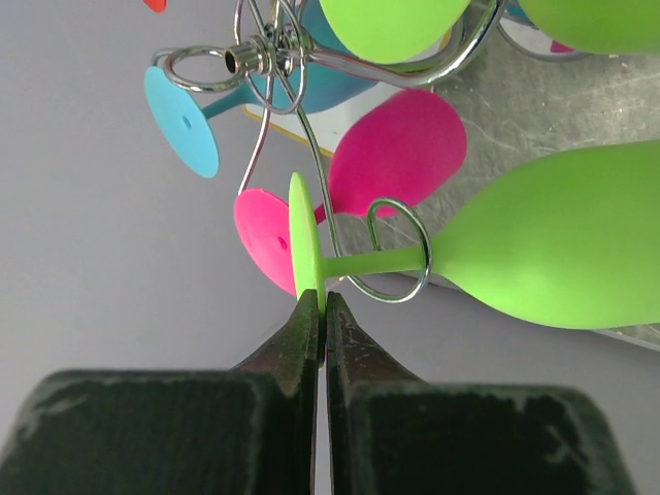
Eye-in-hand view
Input: Tell me how far into the scene pixel (449,356) sits, measured from the camera. No need to be exact.
Output: 57 cm
Input: Tell me how far into the scene pixel (252,277) sits, measured from the camera. No need to be exact.
Output: 73 cm
Input: Tell me how far into the scene pixel (420,46) sits, measured from the camera. No need to be exact.
Output: 10 cm
Input: Tell me how far into the scene pixel (371,348) sits, measured from the camera. No need to be exact.
Output: 9 cm
